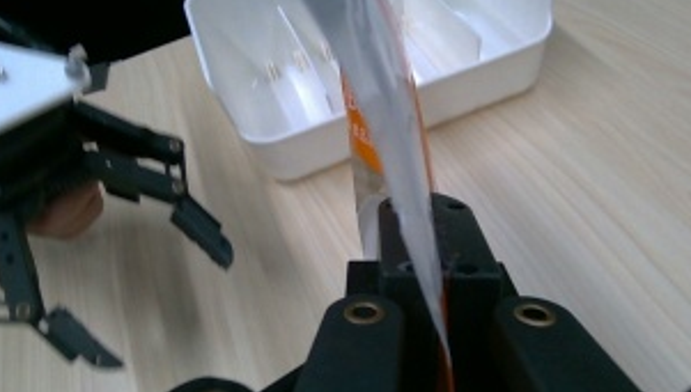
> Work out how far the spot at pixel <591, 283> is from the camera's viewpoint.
0.265 meters
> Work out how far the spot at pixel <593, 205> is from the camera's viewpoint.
0.295 meters
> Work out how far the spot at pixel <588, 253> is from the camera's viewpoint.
0.277 meters
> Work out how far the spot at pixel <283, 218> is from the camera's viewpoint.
0.336 meters
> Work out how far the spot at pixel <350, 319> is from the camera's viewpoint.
0.070 meters
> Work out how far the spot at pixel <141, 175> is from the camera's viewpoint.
0.249 meters
